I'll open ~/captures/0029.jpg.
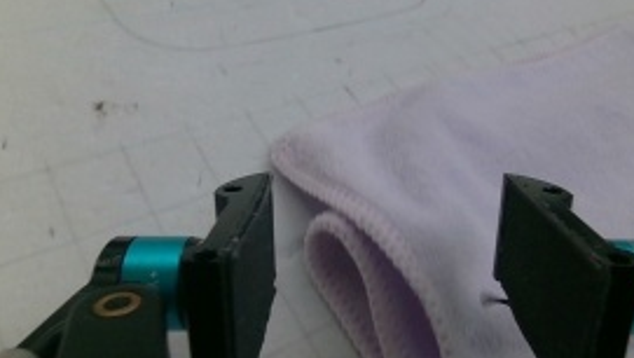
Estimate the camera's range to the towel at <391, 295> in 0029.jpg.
10.6 cm from the camera.

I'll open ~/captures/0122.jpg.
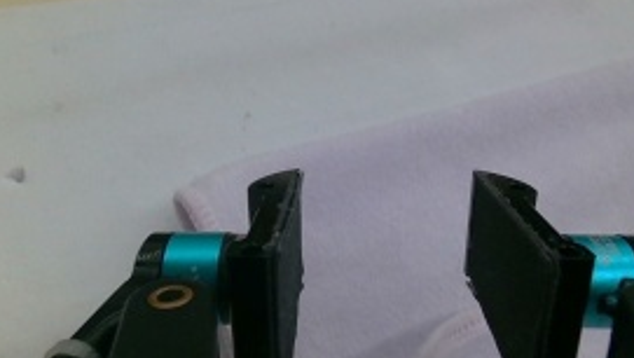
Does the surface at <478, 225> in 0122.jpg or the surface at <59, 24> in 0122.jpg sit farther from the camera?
The surface at <59, 24> in 0122.jpg lies farther out.

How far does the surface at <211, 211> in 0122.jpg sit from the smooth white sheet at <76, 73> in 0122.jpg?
Around 8.7 cm.

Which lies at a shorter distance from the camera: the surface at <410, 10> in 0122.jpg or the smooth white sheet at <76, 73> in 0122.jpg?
It's the smooth white sheet at <76, 73> in 0122.jpg.

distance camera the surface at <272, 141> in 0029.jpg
Depth: 16.0 cm.

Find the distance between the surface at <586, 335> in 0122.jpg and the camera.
Approximately 17.4 cm.

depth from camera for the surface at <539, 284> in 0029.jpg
Its depth is about 8.5 cm.

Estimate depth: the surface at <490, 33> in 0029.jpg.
About 22.8 cm.

